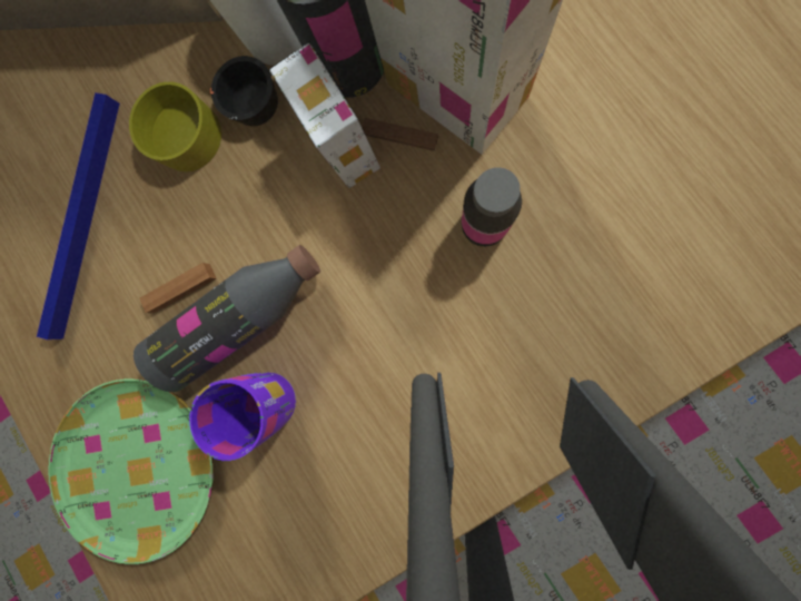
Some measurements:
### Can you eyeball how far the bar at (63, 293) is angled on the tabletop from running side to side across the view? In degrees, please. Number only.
77

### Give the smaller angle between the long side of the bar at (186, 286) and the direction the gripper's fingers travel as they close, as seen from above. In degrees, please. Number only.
29

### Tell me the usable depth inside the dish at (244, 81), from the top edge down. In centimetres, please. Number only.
2

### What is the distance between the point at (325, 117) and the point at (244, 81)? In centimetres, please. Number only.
17

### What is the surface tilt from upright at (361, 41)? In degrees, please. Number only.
0

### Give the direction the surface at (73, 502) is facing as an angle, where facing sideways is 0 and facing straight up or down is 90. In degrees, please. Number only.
68

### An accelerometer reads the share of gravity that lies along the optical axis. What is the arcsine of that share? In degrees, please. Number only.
82

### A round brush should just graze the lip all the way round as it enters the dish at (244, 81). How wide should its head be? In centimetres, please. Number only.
5

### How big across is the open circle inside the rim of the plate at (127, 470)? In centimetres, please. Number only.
17

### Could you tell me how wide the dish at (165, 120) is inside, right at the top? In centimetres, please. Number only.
7

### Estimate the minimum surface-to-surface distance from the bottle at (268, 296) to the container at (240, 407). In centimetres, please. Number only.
2

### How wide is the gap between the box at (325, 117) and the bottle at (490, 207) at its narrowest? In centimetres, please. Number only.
9

